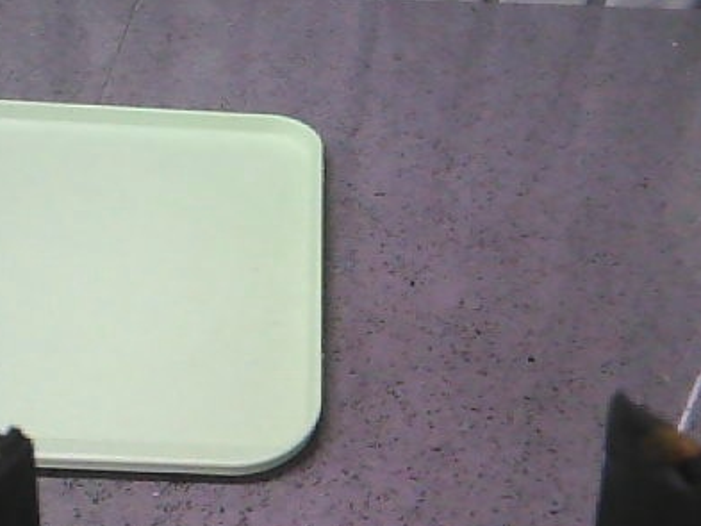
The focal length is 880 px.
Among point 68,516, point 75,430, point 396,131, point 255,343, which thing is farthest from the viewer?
point 396,131

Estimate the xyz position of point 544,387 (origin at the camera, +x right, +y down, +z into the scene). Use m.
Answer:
(0.084, 0.054, 0.388)

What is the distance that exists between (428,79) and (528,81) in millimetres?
69

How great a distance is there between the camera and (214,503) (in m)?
0.329

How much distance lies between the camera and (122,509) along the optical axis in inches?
12.72

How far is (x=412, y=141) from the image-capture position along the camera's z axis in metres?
0.539

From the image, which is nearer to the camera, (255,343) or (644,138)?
(255,343)

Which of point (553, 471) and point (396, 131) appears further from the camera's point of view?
point (396, 131)

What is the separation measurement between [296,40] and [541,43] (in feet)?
0.594

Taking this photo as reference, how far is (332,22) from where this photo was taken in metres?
0.666

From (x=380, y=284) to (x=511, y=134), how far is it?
0.173 metres

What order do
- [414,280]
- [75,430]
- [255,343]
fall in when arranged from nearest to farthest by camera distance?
[75,430]
[255,343]
[414,280]

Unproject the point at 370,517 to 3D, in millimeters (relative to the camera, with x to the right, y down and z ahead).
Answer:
(7, 95, 330)

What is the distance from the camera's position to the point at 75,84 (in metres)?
0.565

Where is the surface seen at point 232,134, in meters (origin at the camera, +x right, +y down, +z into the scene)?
(-0.071, -0.078, 0.526)

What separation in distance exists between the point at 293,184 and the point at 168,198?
70 mm

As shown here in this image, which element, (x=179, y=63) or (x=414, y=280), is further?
(x=179, y=63)

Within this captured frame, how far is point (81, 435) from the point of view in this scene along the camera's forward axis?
345 millimetres

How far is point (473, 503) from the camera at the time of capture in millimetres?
339

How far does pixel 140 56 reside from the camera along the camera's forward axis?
0.601m

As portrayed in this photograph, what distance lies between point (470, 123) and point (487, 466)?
0.882 ft

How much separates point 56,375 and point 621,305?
0.871ft

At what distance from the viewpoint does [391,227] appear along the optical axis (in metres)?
0.470
